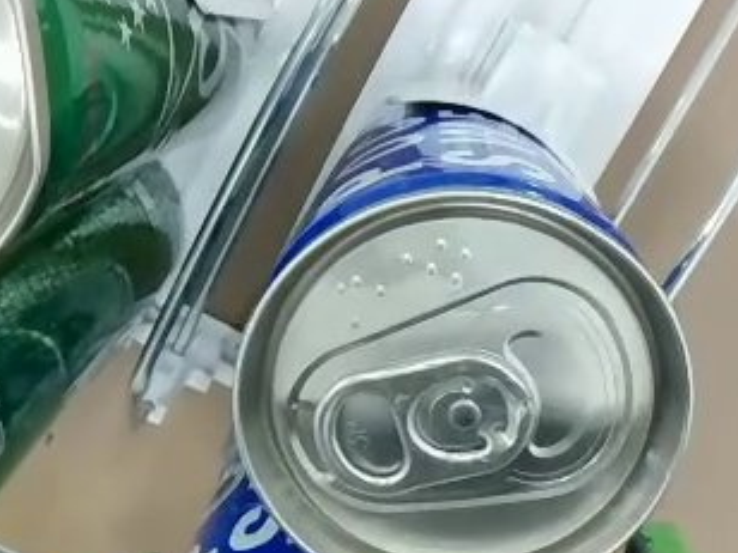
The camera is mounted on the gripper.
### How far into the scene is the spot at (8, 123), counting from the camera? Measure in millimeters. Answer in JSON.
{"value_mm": 87}

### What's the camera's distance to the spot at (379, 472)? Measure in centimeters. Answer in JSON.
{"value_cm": 9.7}

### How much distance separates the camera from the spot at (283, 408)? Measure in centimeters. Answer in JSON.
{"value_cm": 9.5}

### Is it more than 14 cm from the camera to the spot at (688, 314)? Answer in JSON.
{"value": true}

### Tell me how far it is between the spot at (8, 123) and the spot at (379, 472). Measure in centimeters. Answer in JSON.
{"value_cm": 5.6}

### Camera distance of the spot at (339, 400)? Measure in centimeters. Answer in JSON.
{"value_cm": 9.4}

